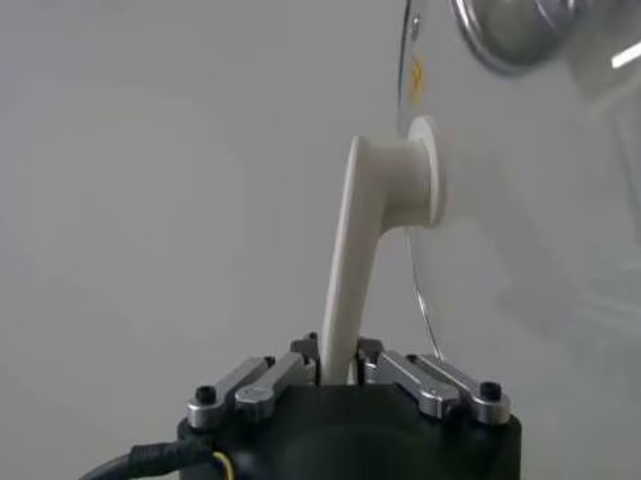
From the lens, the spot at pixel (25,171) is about 52.6 cm away.
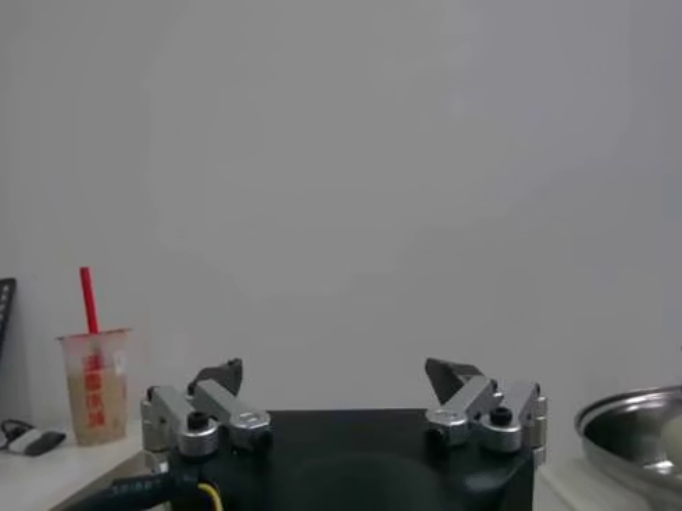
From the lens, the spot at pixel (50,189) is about 70.7 cm away.
